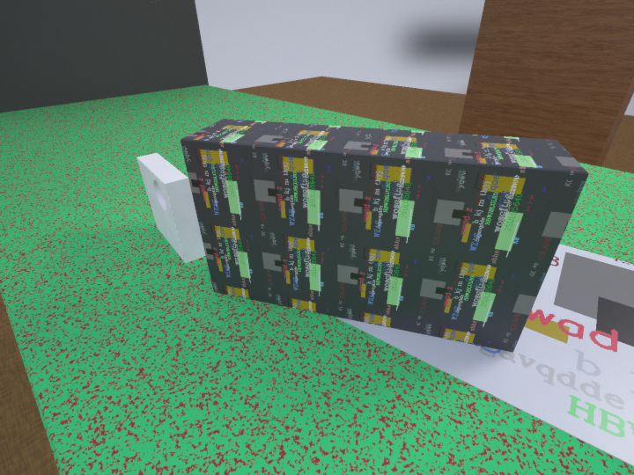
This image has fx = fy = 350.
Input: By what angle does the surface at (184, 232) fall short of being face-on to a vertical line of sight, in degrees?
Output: 90
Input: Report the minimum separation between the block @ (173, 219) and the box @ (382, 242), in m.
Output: 0.038
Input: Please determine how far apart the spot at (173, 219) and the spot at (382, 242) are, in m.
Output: 0.194
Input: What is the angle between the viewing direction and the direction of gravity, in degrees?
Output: 58
